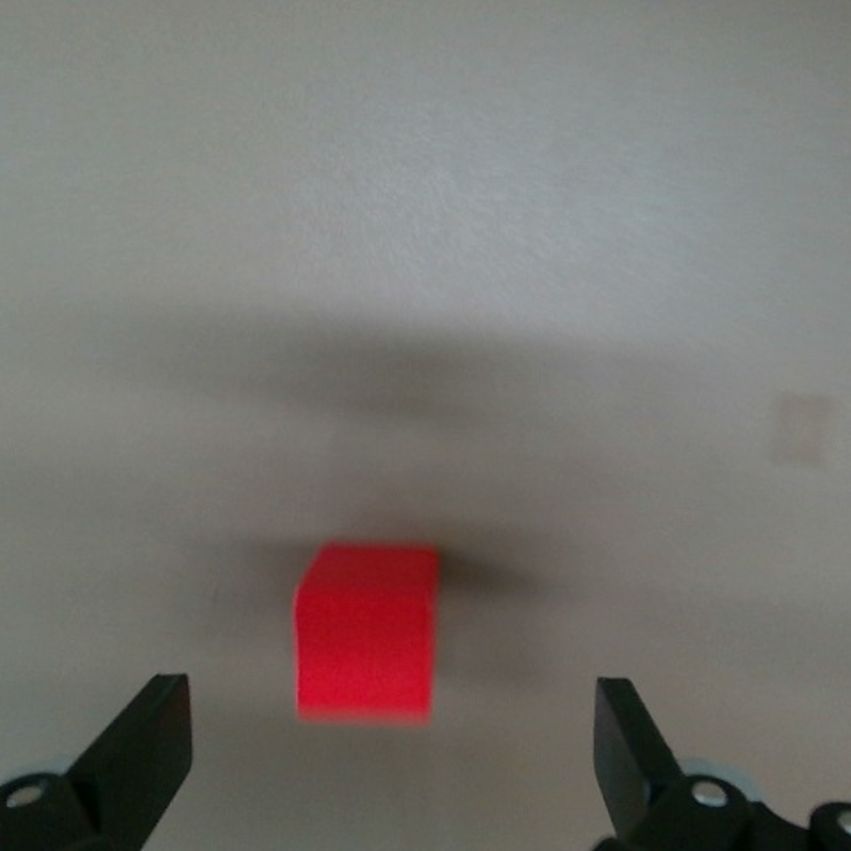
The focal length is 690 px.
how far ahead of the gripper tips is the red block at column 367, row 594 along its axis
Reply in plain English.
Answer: 70 millimetres along the approach axis.
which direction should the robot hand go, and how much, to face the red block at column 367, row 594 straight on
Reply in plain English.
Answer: The move is 14 millimetres left and 1 millimetre up.
